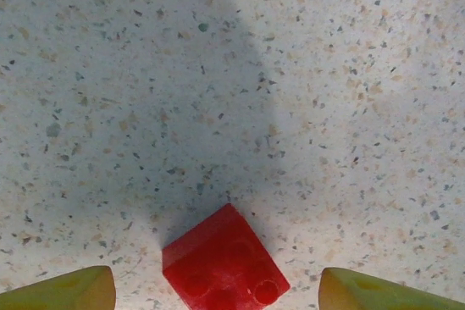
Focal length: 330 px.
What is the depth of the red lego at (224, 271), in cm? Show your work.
True size ~ 3.1 cm
Opposite edges: (183, 301), (262, 244)
Size in pixels = sqrt((262 - 183)**2 + (301 - 244)**2) = 97 px
Depth = focal length * true size / size in pixels = 330 * 3.1 / 97 = 10.5 cm
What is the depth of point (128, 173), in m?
0.117
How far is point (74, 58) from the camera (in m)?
0.110
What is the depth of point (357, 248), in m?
0.134
